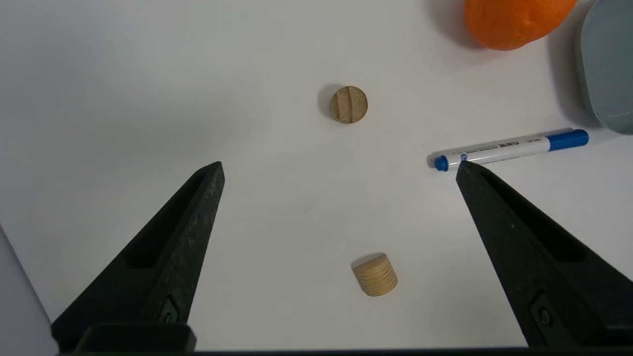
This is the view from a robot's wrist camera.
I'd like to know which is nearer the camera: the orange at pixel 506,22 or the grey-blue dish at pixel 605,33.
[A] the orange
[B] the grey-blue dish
[A] the orange
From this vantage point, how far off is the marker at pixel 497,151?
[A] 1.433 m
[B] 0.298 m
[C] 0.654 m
[B] 0.298 m
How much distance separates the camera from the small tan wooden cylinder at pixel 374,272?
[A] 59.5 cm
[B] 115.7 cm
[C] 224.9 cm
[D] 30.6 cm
[D] 30.6 cm
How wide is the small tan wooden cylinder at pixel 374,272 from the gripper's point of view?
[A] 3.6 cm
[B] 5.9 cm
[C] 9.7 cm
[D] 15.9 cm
[A] 3.6 cm
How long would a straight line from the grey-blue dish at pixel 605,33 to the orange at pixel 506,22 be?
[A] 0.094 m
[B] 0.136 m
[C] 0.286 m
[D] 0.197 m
[B] 0.136 m
